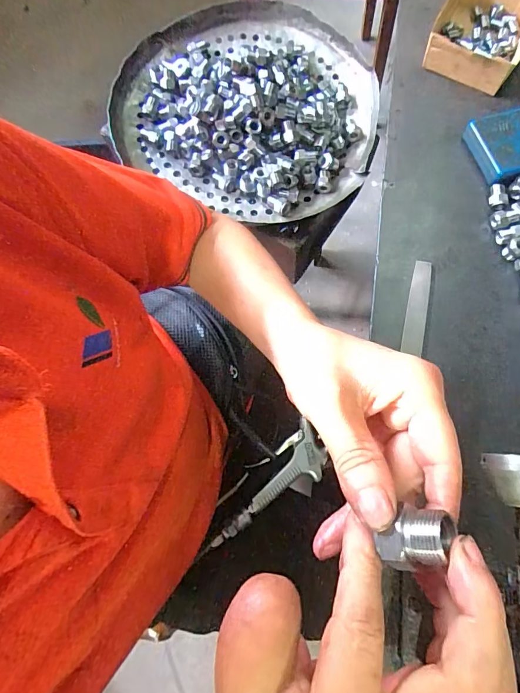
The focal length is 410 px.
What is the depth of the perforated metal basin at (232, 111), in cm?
60.1
